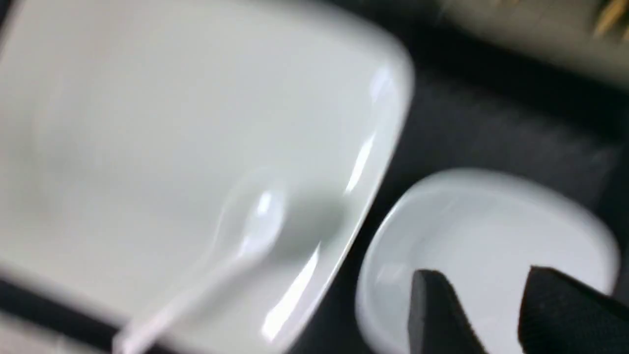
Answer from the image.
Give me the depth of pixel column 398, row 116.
Somewhere near 24.7 cm.

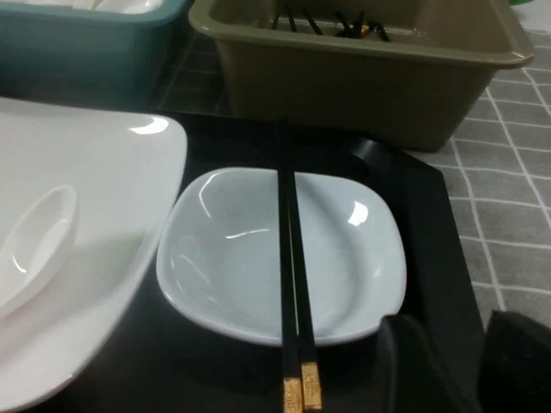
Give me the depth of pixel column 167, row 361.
Somewhere near 24.8 cm.

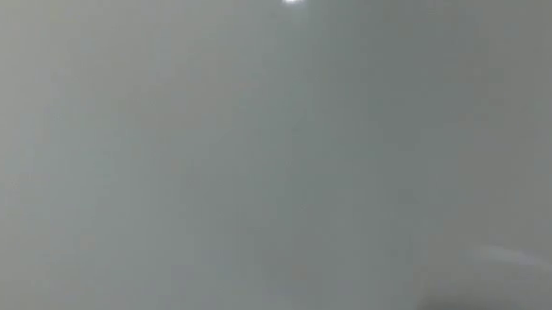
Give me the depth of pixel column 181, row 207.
Somewhere near 13.7 cm.

